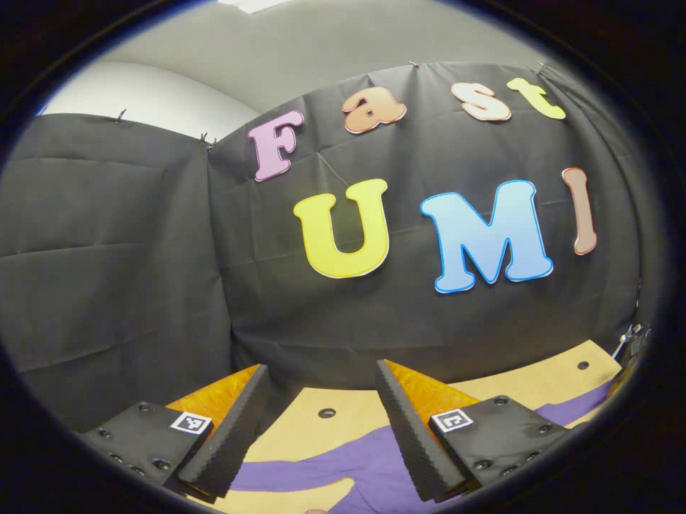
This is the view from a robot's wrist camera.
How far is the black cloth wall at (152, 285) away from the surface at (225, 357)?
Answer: Around 58.9 centimetres.
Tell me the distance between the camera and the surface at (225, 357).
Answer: It's roughly 100.6 centimetres from the lens.
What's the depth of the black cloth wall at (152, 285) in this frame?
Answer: Somewhere near 72.0 centimetres.
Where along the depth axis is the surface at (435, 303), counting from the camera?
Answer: Depth: 69.3 centimetres.
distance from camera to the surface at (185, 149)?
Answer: Depth: 99.1 centimetres.
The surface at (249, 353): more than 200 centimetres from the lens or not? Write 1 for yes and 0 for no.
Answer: 0
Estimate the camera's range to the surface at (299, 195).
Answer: The surface at (299, 195) sits about 94.7 centimetres away.
